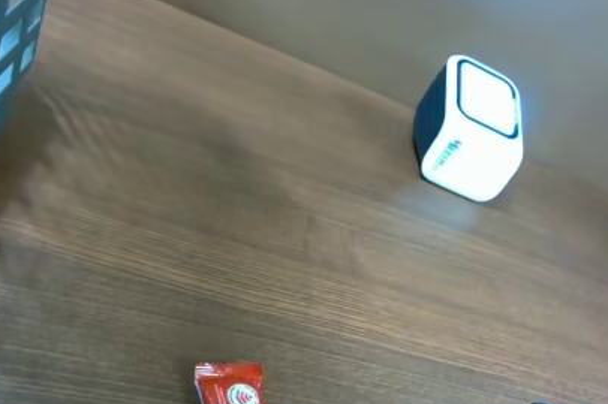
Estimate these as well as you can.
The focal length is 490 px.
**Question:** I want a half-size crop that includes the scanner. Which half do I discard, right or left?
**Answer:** left

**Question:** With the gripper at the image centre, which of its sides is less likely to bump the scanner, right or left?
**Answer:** left

